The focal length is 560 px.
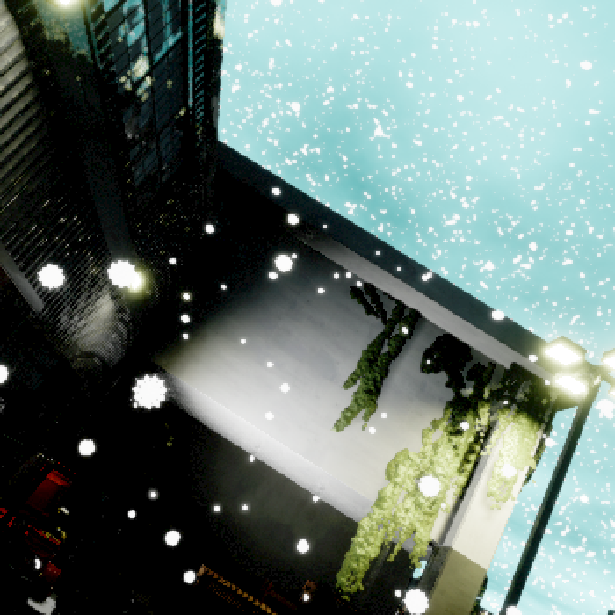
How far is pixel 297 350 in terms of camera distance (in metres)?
14.4

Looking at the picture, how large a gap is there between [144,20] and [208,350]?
875 centimetres

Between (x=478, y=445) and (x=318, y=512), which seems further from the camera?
(x=318, y=512)

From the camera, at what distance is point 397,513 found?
1330cm

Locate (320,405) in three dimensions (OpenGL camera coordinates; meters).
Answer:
(0.32, -2.47, -13.94)

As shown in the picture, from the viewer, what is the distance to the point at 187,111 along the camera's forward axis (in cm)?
852

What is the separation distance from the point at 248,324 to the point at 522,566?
811cm

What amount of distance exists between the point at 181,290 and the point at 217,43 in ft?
25.2

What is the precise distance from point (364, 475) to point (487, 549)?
10.6 feet

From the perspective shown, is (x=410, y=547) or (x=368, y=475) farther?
(x=410, y=547)

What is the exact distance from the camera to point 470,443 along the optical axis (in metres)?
14.3

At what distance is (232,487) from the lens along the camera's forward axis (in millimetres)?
16608

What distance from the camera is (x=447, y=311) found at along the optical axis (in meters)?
14.6

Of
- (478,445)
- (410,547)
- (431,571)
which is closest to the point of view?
(431,571)

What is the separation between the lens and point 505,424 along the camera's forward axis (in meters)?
14.1

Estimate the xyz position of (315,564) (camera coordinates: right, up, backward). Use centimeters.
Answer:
(23, -760, -1628)

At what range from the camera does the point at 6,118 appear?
193 inches

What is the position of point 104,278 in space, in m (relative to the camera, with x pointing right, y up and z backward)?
(-3.24, 0.43, -8.91)

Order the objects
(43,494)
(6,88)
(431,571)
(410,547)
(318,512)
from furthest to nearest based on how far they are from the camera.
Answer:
(318,512), (410,547), (431,571), (43,494), (6,88)

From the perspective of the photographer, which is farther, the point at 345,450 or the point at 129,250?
the point at 345,450

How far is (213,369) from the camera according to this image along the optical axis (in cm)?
1375

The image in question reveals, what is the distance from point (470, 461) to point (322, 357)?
450 centimetres

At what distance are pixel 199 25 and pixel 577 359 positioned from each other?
10.6 metres
